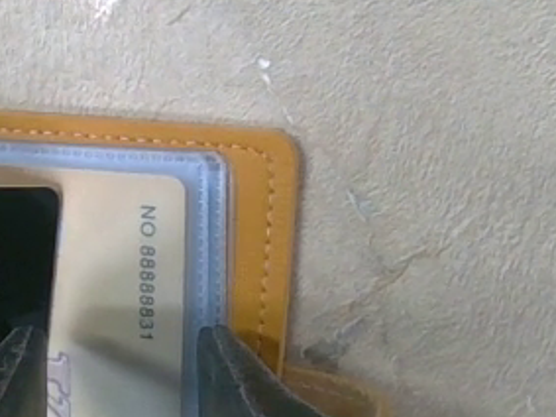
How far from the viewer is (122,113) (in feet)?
0.496

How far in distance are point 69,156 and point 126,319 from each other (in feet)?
0.107

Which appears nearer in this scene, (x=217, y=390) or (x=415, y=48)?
(x=217, y=390)

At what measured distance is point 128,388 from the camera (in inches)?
6.38

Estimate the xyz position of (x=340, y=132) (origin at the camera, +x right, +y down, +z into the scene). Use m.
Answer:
(0.009, -0.012, 0.143)

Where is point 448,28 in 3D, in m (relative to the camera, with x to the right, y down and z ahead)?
(0.025, -0.027, 0.137)

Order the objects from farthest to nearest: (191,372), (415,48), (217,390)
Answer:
(191,372)
(415,48)
(217,390)

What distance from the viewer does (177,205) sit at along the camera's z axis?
0.152 metres

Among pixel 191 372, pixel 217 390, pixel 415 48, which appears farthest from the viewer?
pixel 191 372

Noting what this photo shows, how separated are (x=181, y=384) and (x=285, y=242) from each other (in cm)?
3.5

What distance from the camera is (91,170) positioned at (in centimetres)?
15.5

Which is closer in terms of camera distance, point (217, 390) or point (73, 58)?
point (217, 390)

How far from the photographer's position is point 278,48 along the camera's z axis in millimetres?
143

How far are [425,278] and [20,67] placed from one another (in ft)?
0.265

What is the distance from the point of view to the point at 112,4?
14.7 cm

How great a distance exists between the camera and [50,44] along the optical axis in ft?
0.497

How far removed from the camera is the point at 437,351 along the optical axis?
0.147 m

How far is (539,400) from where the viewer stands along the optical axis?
0.477 feet

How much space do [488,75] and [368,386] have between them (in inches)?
2.17

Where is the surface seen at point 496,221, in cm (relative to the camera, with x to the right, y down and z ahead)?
(3.3, 0.2, 14.1)

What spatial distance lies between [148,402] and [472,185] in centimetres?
7.1

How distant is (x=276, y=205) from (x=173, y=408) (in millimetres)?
45

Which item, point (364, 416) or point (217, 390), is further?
point (364, 416)
